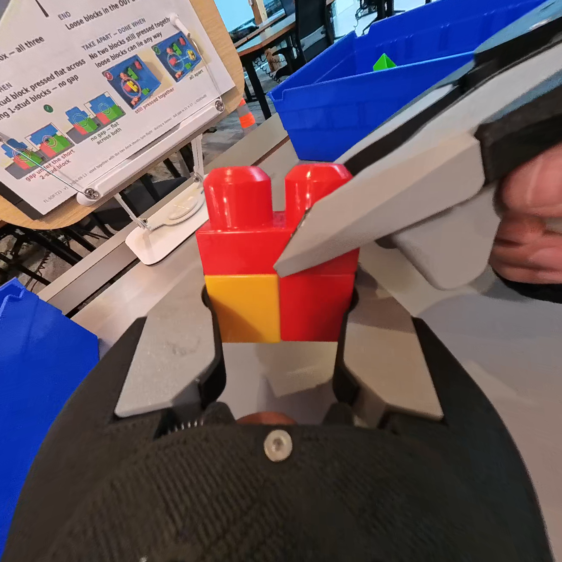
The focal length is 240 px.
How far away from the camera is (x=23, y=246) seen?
3.227 meters

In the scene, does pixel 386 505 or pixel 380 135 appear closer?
pixel 386 505

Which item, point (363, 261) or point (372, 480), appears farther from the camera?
point (363, 261)

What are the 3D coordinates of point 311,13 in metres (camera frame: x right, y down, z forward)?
(0.277, -2.426, 2.135)

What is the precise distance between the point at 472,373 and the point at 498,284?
0.233ft

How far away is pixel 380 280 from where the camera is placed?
20.4 cm

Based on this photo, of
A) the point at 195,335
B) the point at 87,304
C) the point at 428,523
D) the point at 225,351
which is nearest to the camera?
the point at 428,523

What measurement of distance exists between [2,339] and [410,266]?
326 mm

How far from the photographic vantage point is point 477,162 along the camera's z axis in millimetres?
58

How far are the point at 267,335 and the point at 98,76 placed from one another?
1.069 feet

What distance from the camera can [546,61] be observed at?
6.2 centimetres

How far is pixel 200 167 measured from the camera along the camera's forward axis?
42.7 centimetres

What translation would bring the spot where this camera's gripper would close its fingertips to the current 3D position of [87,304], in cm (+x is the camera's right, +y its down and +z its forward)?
(-29.2, 5.1, 20.5)

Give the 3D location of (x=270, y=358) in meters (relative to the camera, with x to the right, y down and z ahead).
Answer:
(-0.008, 0.065, 0.196)

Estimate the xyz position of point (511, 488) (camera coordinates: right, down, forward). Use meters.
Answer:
(0.046, 0.042, 0.047)

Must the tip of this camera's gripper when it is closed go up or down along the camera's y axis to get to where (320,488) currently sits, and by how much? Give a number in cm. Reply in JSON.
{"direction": "down", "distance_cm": 5.3}

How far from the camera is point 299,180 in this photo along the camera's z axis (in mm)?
84

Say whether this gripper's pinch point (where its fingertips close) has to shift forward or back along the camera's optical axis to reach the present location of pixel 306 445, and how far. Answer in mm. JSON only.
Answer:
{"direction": "back", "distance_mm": 103}

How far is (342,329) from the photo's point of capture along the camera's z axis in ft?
0.276

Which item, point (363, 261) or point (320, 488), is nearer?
point (320, 488)

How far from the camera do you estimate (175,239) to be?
377 millimetres

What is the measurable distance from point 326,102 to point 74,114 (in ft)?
0.889

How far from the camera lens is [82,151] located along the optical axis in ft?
0.819

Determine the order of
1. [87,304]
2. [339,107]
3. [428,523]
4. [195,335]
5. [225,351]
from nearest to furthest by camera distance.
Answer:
1. [428,523]
2. [195,335]
3. [225,351]
4. [339,107]
5. [87,304]

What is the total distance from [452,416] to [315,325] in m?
0.059

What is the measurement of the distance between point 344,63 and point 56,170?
44.5 cm

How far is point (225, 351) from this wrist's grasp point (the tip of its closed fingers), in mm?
114
